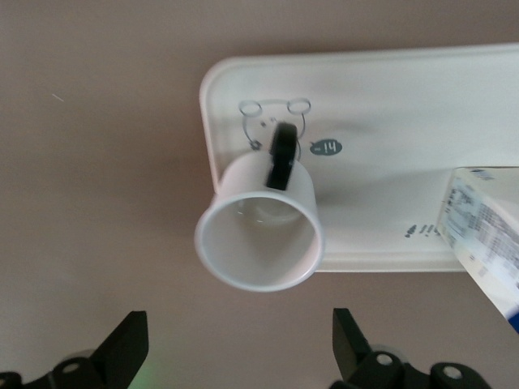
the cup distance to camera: 31.8 centimetres
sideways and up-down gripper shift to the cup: 0.9 centimetres right, 1.1 centimetres up
